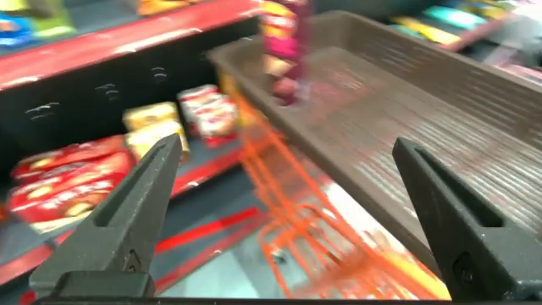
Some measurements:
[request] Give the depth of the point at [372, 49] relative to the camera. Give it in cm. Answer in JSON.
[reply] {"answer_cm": 60.1}
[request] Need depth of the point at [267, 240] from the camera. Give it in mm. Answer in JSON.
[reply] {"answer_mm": 1085}
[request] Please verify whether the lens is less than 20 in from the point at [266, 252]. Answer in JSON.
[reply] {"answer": false}
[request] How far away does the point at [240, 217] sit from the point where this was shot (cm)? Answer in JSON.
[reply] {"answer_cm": 106.7}
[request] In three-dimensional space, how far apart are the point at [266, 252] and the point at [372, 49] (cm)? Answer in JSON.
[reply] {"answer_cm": 79.5}
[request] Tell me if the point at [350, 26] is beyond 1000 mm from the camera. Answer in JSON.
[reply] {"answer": false}
